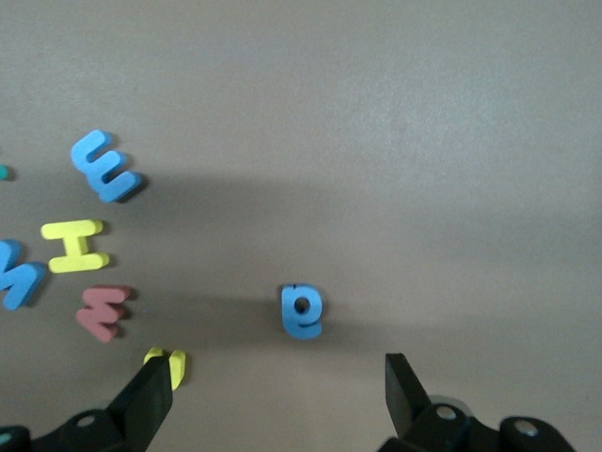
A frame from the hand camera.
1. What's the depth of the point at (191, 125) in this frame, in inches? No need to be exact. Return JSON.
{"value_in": 8}
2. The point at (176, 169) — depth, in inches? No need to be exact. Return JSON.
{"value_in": 8}
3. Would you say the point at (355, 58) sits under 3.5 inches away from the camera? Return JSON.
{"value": false}
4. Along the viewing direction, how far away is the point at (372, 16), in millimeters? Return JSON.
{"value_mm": 195}
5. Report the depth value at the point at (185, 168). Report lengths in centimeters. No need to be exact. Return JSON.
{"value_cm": 21}
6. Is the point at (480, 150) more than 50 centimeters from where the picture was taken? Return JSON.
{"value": false}
